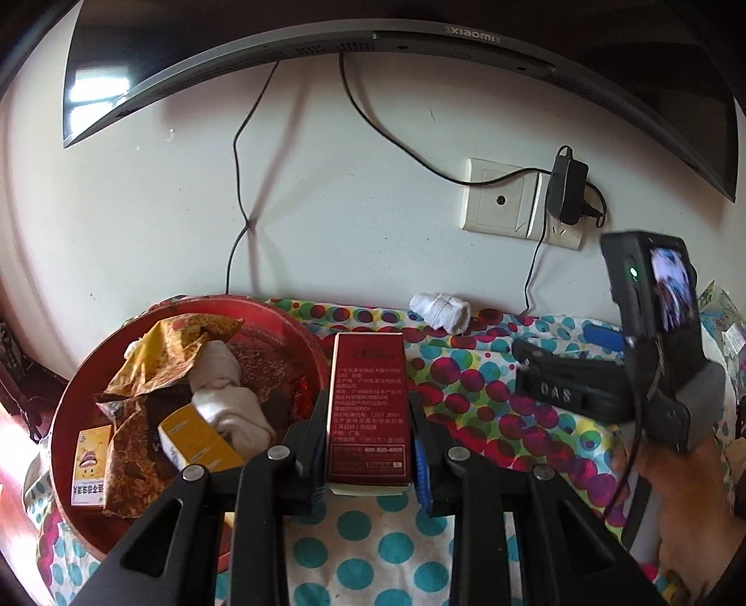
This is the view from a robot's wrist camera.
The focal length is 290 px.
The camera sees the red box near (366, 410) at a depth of 0.094 m.
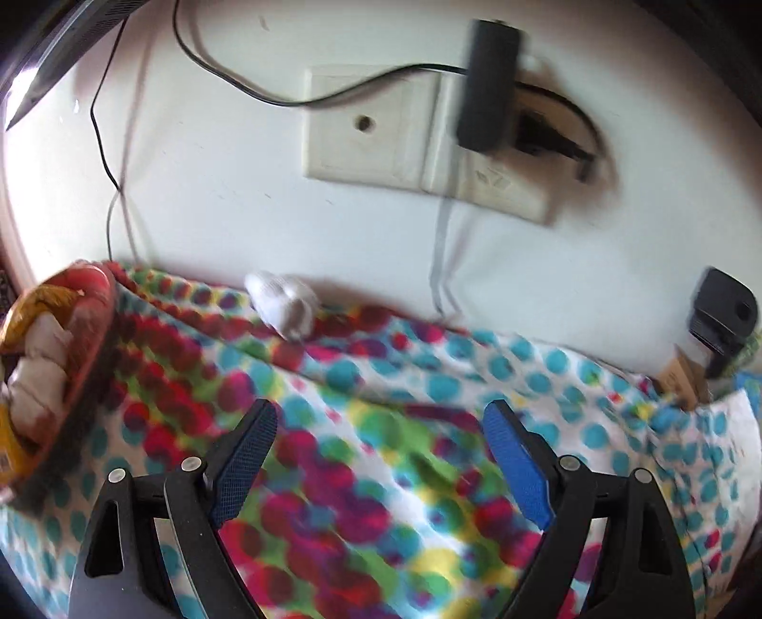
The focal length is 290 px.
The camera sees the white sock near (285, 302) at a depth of 0.199 m.
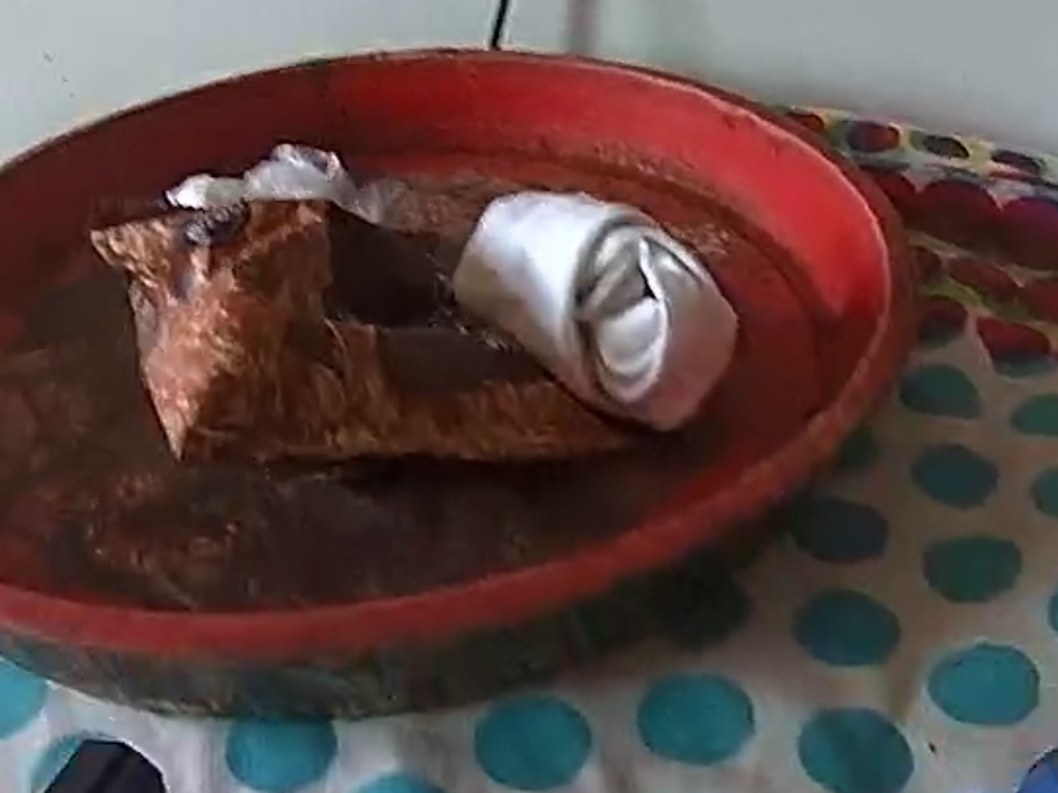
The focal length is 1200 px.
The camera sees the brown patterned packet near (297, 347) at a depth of 0.264 m.
